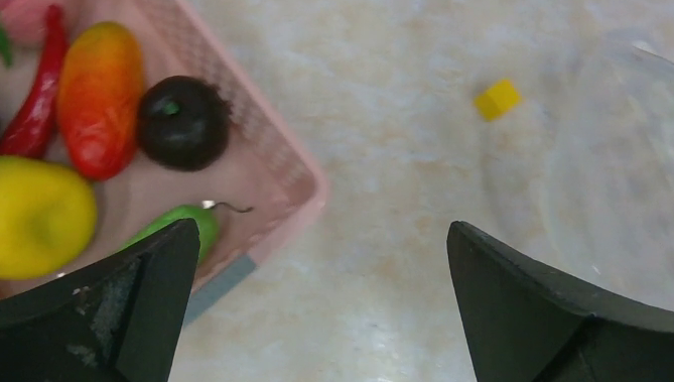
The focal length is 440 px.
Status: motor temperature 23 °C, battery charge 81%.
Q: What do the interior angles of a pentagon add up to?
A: The interior angles of a pentagon add up to 540 degrees.
Q: Is point (322, 117) more distant from the camera than 30 inches? Return a boolean.
A: False
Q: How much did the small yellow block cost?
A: Can't tell from the photo
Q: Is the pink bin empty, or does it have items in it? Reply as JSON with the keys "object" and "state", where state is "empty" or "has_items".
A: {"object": "pink bin", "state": "has_items"}
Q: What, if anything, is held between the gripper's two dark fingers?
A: Nothing
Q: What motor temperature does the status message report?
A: 23 °C
